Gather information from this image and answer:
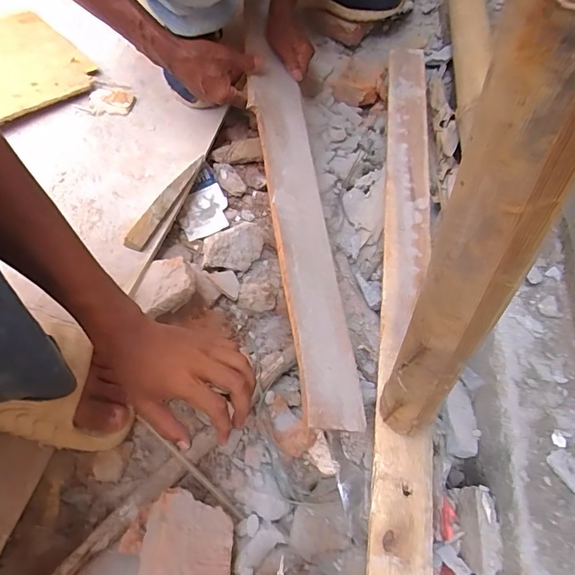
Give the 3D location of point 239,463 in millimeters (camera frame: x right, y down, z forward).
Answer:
(-56, 206, 515)

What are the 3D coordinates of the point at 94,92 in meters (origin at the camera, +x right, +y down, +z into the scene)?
(-0.315, -0.319, 0.718)

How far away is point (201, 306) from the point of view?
601 millimetres

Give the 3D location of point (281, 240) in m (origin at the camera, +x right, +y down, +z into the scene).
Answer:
(-0.007, -0.053, 0.502)

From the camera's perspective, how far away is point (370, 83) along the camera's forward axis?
0.764 metres

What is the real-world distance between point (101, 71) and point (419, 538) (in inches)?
32.18

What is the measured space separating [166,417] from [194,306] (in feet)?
0.737

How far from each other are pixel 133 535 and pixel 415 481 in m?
0.283

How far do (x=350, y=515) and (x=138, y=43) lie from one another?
24.18 inches

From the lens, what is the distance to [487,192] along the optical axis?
0.191 m

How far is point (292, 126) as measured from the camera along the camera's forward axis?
0.618 metres

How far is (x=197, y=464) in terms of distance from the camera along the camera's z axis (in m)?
0.499

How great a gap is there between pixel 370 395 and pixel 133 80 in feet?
2.102

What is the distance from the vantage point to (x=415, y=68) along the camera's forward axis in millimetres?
703

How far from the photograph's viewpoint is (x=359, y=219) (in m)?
0.657

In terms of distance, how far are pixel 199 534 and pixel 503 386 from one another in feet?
1.140

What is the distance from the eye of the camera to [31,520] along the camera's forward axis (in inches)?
18.79

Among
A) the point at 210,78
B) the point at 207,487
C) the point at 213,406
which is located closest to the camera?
the point at 213,406

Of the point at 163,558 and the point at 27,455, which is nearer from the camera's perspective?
the point at 163,558

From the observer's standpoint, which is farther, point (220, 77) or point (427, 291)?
point (220, 77)

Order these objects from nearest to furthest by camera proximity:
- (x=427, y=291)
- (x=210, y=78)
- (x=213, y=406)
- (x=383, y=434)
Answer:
(x=427, y=291), (x=213, y=406), (x=383, y=434), (x=210, y=78)

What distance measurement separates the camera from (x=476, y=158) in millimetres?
187

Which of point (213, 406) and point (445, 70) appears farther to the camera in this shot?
point (445, 70)
